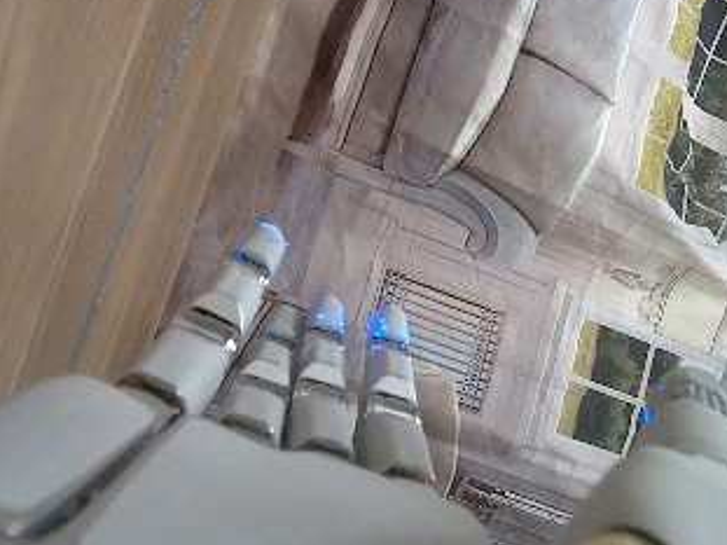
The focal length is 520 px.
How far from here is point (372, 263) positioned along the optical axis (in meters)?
0.723

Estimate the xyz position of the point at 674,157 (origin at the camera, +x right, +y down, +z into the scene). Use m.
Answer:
(0.451, -0.150, 0.760)

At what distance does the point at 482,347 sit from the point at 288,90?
40.8cm

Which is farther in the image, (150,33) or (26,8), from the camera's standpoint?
(150,33)

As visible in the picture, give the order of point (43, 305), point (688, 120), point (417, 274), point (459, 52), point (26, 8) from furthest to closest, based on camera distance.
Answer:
point (688, 120), point (417, 274), point (459, 52), point (43, 305), point (26, 8)

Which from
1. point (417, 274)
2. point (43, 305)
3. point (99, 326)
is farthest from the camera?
point (417, 274)

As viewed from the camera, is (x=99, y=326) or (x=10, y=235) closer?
(x=10, y=235)

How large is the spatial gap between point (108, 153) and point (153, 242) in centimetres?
17.5

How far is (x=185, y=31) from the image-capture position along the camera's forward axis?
419 millimetres

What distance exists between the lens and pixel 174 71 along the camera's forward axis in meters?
0.425

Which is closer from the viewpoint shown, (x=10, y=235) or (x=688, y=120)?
(x=10, y=235)

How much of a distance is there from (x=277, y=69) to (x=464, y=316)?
389mm

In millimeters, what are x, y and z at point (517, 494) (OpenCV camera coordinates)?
(229, 306, 737)

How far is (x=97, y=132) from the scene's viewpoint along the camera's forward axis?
32.8 cm

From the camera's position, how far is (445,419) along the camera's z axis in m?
0.711

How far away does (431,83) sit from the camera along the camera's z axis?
661 millimetres

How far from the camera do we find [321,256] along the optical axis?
712 millimetres

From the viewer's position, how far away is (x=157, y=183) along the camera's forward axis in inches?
18.61

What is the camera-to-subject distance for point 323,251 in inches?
28.09

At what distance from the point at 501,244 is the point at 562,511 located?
1.247 feet

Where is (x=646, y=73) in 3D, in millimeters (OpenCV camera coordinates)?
(382, -244, 721)

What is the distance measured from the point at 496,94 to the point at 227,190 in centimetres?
35.4

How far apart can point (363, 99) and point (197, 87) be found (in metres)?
0.228
